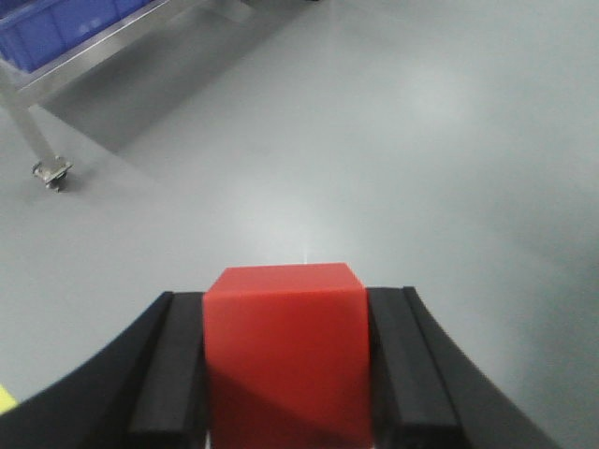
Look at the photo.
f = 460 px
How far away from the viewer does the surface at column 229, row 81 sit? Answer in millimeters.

1766 mm

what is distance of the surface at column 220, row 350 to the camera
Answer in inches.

3.9 in

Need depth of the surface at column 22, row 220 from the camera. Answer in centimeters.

137.9 cm

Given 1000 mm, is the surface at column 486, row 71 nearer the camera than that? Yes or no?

no

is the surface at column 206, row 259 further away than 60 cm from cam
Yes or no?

yes

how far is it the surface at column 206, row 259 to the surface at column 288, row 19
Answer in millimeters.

1241 mm

